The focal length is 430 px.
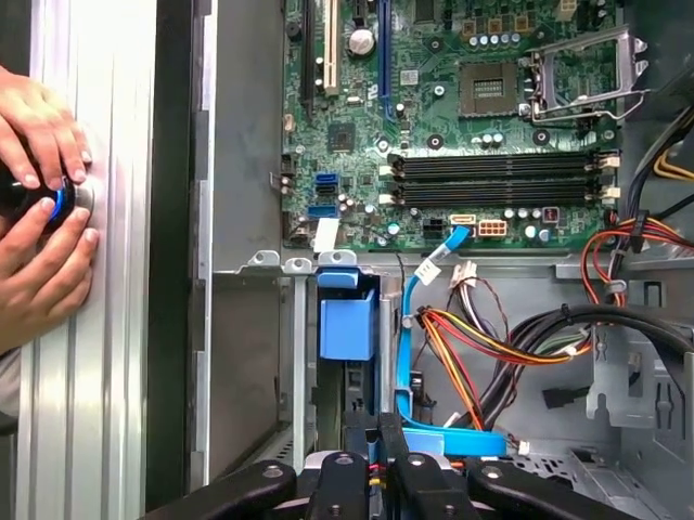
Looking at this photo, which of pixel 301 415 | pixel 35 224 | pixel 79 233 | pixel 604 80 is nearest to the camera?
pixel 301 415

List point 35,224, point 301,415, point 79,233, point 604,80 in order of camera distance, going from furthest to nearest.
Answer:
point 79,233 → point 35,224 → point 604,80 → point 301,415

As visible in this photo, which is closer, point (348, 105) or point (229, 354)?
point (229, 354)

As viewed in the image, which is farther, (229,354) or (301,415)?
(229,354)

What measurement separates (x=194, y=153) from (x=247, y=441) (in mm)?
184

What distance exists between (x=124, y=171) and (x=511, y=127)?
1.102ft

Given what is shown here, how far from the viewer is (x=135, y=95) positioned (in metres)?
0.391

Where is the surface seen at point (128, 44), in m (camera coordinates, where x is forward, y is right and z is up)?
(0.394, -0.203, 0.205)

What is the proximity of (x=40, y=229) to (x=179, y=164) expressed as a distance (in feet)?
0.824

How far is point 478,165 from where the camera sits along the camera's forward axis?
0.312 m

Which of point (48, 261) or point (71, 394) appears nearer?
point (48, 261)

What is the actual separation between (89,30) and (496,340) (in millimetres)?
452

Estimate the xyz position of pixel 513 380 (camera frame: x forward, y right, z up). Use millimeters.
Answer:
(263, 103, -71)

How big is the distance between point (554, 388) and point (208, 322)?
25.7 cm

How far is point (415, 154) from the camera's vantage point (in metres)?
0.326

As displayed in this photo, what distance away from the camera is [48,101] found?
0.372 metres

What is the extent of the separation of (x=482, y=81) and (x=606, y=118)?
0.297 ft

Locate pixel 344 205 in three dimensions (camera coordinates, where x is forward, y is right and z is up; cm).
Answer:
(32.5, -0.2, 4.6)

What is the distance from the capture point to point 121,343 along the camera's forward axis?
38.9 centimetres

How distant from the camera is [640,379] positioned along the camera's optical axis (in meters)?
0.253

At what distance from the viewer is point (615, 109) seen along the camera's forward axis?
0.944 ft

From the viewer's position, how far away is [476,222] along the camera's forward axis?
1.030 ft

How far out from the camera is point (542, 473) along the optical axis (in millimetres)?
282
